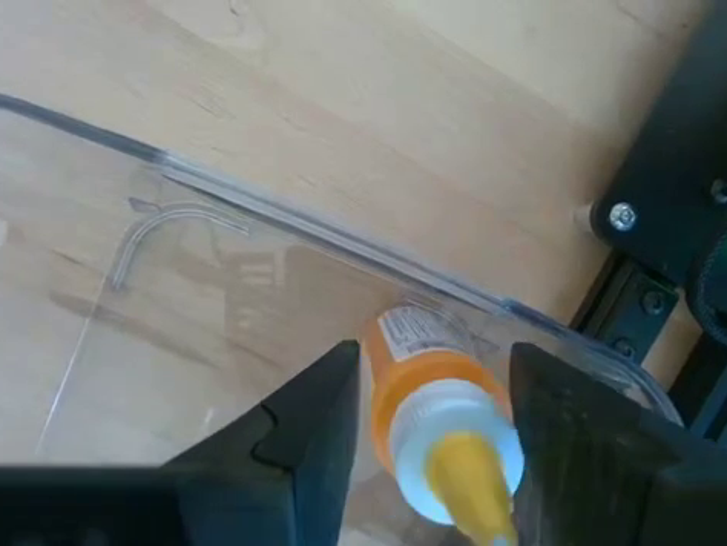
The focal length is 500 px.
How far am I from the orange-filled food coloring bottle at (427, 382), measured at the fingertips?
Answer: approx 7 mm
